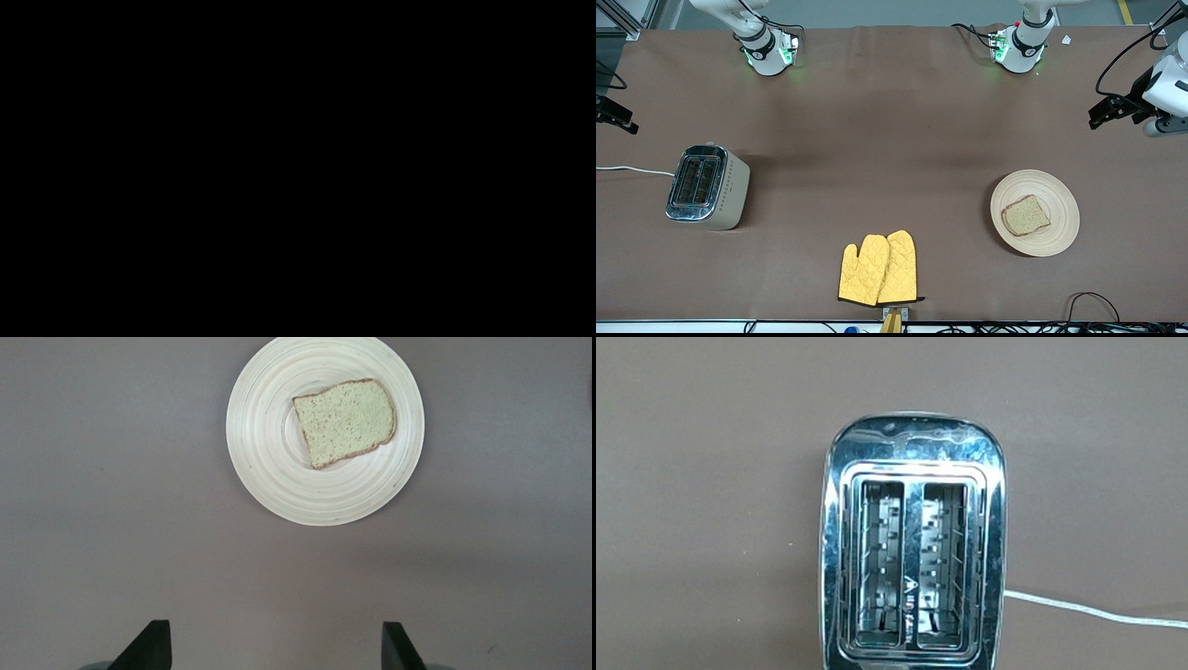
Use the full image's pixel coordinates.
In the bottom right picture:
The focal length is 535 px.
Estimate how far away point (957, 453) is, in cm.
43.5
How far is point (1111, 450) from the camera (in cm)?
61.2
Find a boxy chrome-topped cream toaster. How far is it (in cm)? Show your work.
Location: (911, 573)
Edges: (821, 560), (1004, 560)
Apparent size = 1004 − 821 = 183 px
Actual size ≈ 15.3 cm
Depth = focal length × actual size ÷ apparent size = 535 × 15.3 ÷ 183 = 44.7 cm
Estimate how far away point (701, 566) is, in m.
0.628
